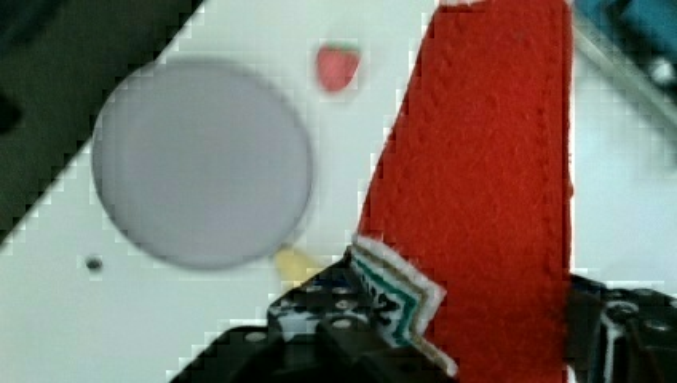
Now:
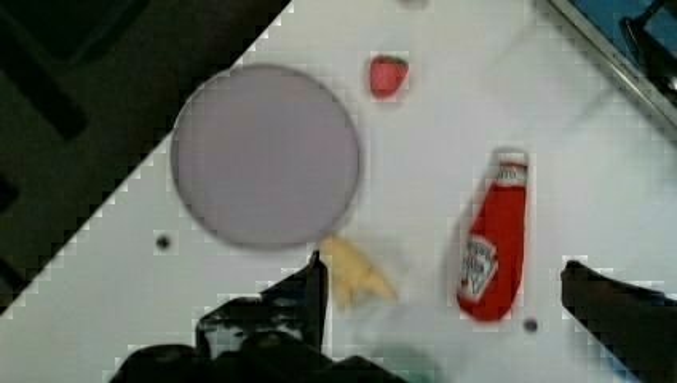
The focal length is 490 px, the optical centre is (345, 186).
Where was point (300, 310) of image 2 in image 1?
on the gripper
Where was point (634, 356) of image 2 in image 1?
on the gripper
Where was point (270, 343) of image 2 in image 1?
on the gripper
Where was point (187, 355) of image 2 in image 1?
on the gripper
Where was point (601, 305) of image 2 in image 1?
on the gripper
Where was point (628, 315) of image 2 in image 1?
on the gripper
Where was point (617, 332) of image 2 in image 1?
on the gripper
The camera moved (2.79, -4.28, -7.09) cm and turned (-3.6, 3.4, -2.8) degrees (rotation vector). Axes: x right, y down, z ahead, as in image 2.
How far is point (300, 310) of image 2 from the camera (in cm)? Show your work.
Same point in image 1: it moves with the camera, so can't triangulate
Depth ≈ 11.8 cm
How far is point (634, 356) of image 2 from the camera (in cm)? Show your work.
Same point in image 1: it moves with the camera, so can't triangulate
Depth ≈ 13.0 cm
